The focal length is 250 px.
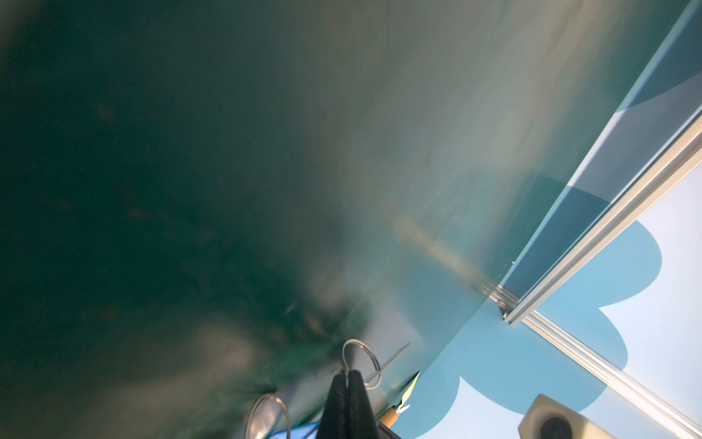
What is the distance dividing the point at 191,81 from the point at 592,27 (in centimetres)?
16.4

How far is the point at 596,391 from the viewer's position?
608 millimetres

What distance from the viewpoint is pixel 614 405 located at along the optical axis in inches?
23.23

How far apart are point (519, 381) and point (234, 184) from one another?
84.1 cm

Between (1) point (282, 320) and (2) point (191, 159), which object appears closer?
(2) point (191, 159)

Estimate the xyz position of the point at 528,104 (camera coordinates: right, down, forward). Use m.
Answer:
(0.081, -0.056, 0.108)

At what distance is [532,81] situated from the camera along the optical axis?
9.7cm

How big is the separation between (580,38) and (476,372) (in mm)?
739

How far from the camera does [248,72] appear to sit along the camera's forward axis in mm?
35

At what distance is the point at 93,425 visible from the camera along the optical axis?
0.05 metres

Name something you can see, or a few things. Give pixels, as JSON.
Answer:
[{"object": "small split rings", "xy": [361, 359]}]

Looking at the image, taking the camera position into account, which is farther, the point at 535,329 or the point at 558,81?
the point at 535,329

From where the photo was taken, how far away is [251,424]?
9.3 cm

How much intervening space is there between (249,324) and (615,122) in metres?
0.50

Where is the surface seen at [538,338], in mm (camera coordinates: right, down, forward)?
(529, 247, 674)

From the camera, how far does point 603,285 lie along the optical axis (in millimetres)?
484

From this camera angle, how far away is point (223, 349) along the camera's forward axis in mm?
63
